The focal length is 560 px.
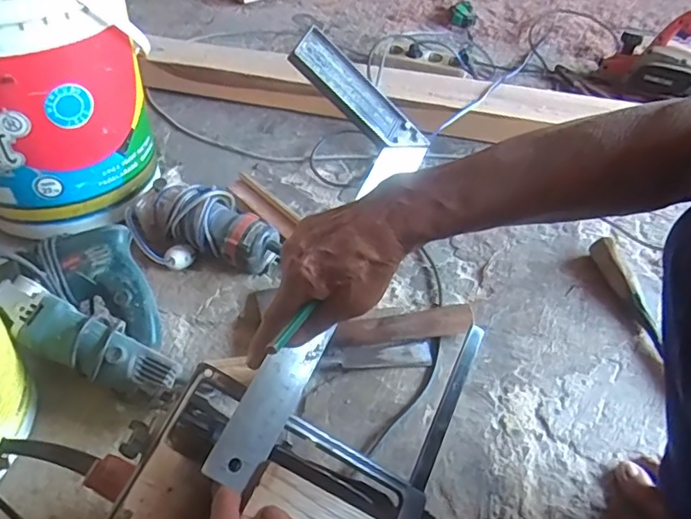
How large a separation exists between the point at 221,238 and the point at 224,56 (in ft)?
1.712

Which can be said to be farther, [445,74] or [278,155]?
[445,74]

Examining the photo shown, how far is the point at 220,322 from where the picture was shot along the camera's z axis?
761 mm

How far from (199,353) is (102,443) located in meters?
0.154

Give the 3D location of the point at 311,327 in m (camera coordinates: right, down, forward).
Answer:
(-0.025, 0.051, 0.419)

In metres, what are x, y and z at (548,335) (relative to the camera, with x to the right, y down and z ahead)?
(0.271, 0.102, 0.745)

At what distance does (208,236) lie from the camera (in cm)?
78.5

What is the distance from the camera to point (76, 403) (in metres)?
0.677

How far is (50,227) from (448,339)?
58.9cm

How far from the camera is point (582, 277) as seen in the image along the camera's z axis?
0.819 metres

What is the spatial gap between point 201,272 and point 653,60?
0.968 metres

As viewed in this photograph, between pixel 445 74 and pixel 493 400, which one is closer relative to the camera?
pixel 493 400

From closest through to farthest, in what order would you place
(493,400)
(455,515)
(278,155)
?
(455,515) → (493,400) → (278,155)

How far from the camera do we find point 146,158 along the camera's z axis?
0.852m

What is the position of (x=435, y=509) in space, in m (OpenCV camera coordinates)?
(0.095, 0.264, 0.590)

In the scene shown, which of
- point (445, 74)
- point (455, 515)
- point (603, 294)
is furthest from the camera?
point (445, 74)

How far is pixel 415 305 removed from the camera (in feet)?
2.578

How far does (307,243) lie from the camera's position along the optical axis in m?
0.413

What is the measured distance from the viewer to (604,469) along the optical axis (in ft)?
2.054

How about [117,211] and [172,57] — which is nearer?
[117,211]

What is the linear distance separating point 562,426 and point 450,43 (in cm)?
85.2

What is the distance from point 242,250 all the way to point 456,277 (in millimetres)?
313

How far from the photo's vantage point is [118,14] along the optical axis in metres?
0.720
